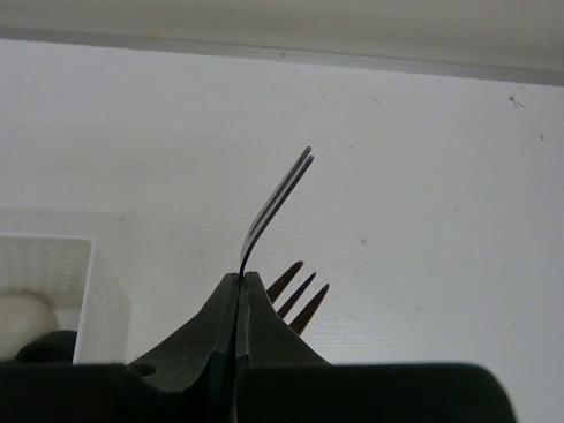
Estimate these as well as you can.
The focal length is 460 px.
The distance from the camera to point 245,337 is 91 mm.
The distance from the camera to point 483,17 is 415 mm.
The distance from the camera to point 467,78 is 429 mm.
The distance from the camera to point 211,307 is 109 mm.
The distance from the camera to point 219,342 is 87 mm.
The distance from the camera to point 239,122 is 370 mm.
